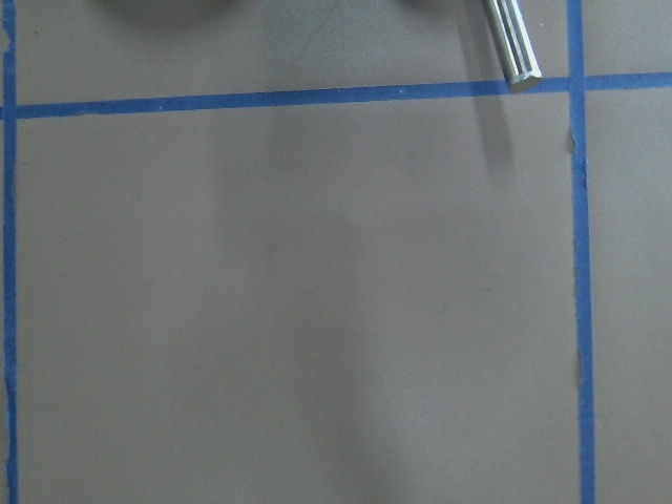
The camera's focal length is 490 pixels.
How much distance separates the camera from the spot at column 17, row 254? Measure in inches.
13.8 in
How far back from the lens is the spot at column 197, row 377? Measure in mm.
344 mm
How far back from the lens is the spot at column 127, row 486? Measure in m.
0.346 m
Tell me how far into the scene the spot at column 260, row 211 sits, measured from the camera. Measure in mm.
342 mm
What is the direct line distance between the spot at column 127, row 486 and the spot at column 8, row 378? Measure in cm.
11.7 cm
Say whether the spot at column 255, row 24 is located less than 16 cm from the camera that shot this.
no
